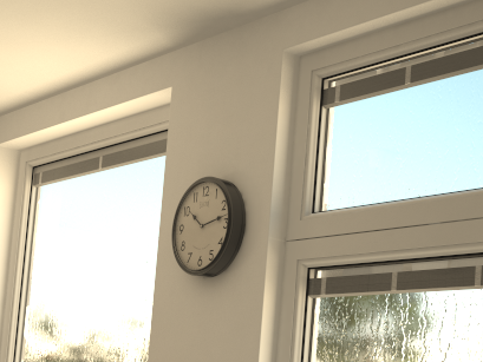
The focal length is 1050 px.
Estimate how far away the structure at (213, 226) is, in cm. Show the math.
Opposite edges: (208, 176), (208, 276)
Actual size ~ 37.1 cm
Apparent size = 276 - 176 = 100 px
Distance from the camera = focal length * actual size / apparent size = 1050 * 37.1 / 100 = 389.6 cm
